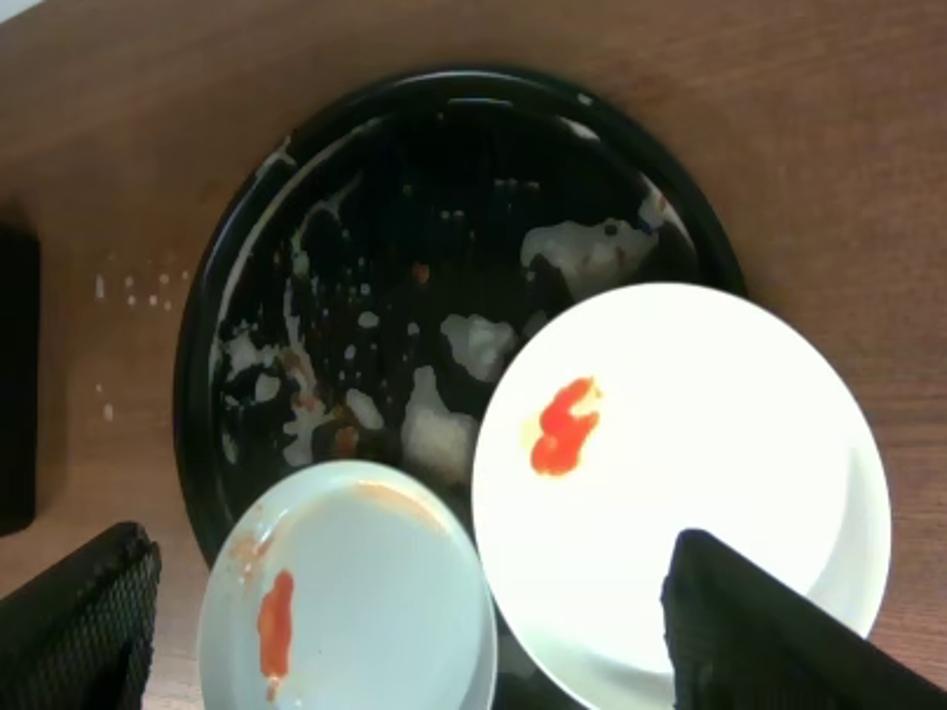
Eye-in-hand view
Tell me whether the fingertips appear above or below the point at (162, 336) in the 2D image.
below
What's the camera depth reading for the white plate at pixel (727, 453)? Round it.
33cm
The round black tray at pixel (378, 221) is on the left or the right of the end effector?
left
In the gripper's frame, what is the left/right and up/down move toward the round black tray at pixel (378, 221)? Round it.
left by 2cm, then down by 9cm
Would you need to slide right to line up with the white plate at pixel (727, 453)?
yes
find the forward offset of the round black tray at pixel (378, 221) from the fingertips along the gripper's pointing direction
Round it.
37cm
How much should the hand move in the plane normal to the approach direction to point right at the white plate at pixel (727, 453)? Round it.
right by 14cm, then down by 14cm
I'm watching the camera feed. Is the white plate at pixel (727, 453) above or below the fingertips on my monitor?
above
